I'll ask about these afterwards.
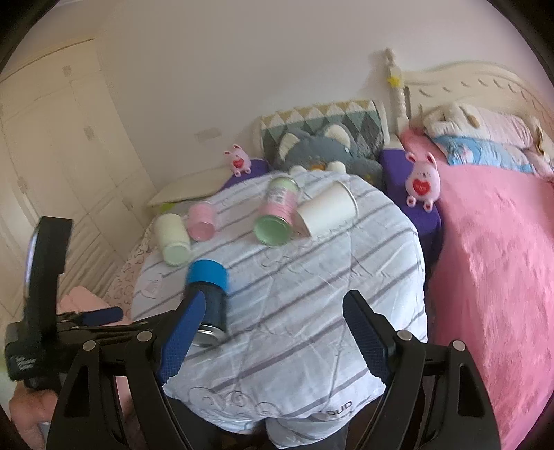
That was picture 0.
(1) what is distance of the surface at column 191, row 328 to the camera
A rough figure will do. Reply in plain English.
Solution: About 9 cm from the camera.
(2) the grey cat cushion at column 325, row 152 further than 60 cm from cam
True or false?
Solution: True
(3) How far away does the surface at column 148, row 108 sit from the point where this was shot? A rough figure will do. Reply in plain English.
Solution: About 136 cm from the camera.
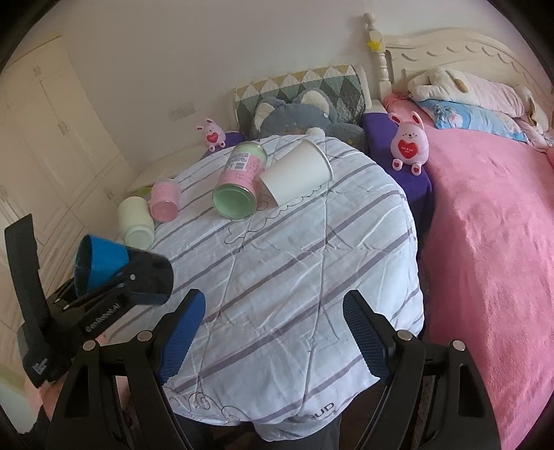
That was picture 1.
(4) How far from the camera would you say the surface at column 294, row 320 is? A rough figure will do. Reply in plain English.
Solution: About 19 cm from the camera.
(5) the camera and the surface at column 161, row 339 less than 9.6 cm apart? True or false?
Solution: True
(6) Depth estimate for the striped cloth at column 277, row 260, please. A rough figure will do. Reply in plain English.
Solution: 24 cm or so.
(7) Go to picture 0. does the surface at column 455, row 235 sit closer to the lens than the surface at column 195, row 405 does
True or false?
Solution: False
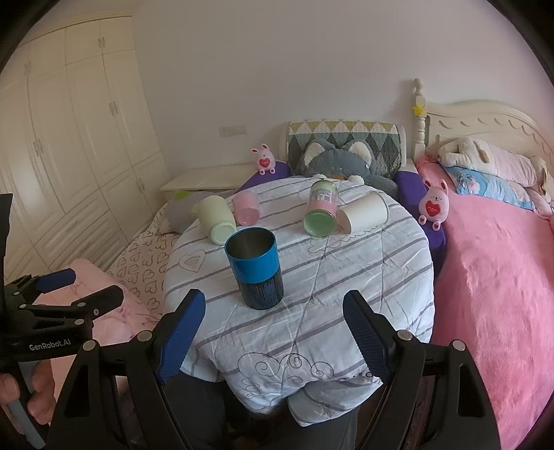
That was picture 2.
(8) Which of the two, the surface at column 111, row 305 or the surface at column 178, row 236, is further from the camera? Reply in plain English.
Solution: It's the surface at column 178, row 236.
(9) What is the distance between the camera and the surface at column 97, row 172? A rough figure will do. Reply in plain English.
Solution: Looks like 130 cm.
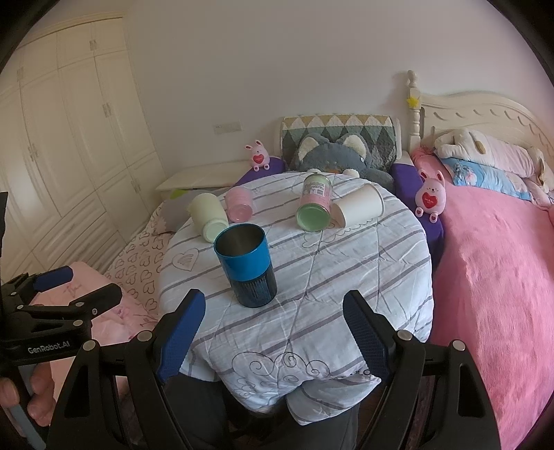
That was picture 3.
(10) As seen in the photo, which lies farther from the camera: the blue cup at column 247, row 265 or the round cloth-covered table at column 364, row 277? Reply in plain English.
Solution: That would be the round cloth-covered table.
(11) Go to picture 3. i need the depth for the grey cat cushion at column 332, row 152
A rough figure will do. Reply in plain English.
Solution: It's 98 cm away.
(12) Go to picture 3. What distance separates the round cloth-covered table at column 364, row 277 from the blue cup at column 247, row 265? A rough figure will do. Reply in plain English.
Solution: 18 cm
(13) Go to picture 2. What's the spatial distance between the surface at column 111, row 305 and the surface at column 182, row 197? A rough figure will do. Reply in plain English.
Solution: It's about 141 cm.
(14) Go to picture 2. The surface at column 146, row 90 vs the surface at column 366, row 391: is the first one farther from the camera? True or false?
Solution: True
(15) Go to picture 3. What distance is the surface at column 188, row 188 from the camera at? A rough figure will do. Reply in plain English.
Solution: Approximately 146 cm.
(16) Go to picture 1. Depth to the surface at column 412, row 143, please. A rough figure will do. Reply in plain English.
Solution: Close to 43 cm.
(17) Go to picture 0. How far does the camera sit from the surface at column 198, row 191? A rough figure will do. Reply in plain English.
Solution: Roughly 138 cm.
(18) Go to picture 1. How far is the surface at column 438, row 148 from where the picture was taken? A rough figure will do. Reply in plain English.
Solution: It's about 50 cm away.
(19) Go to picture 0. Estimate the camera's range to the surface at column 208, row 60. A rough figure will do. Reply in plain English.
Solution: Approximately 100 cm.
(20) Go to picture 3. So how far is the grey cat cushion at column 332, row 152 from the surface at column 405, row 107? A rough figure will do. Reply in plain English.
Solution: I'd say 61 cm.
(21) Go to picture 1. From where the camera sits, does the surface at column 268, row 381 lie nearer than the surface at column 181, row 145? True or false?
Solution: True
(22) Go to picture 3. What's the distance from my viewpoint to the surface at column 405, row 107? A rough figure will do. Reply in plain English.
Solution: Maybe 92 cm.
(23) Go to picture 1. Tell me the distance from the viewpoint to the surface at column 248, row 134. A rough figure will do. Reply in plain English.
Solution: 106 cm, roughly.
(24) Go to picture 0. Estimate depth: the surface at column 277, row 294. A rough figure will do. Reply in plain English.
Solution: 29 cm, roughly.
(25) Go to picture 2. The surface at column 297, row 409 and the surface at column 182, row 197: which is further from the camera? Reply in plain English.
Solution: Probably the surface at column 182, row 197.
